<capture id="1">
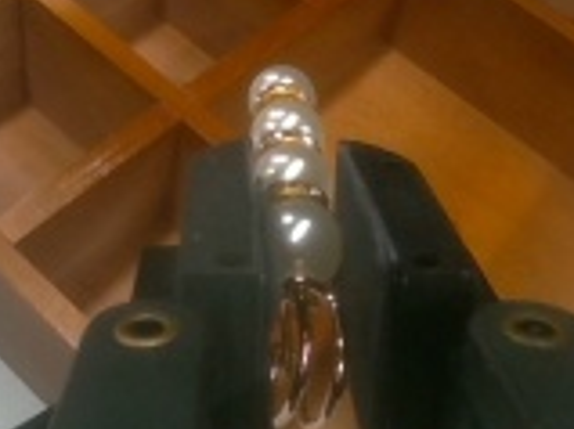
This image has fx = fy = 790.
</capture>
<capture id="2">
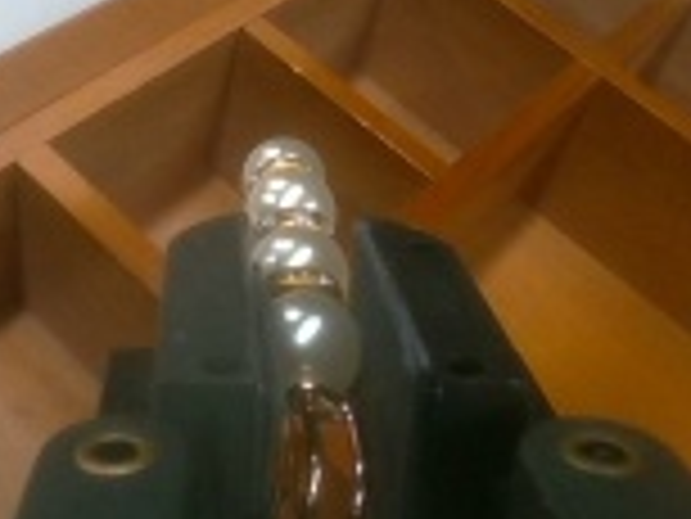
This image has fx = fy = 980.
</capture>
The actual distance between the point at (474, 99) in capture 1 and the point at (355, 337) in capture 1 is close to 23.3 cm.
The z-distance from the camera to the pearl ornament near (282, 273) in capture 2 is 9.8 cm.
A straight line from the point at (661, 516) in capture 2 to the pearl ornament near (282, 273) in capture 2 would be 4.3 cm long.
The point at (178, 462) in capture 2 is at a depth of 7.0 cm.
